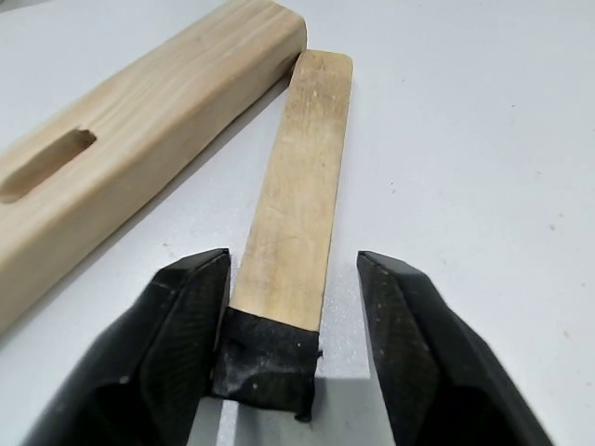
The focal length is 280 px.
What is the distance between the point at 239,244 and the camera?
0.363ft

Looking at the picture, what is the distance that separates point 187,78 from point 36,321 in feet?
0.341

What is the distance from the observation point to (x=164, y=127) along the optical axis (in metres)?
0.104

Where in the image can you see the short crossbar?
[297,177]

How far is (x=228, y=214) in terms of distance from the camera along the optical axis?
0.116m

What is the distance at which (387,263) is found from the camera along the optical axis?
82 millimetres

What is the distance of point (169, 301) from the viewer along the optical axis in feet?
0.206

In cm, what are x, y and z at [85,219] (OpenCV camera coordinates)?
(-7.0, -0.6, 9.3)

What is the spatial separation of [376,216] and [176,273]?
8.2 cm

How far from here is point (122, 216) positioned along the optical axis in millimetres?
105

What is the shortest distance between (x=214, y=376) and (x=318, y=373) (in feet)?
0.107

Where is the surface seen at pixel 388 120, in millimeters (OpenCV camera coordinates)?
(46, -59, 141)

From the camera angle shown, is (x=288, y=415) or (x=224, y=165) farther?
(x=224, y=165)

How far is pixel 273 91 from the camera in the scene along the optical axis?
0.150m

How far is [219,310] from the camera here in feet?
0.278

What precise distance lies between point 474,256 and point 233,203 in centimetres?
10.0

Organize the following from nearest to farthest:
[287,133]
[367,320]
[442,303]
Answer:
[442,303] < [367,320] < [287,133]

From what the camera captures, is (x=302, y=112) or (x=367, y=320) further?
(x=302, y=112)
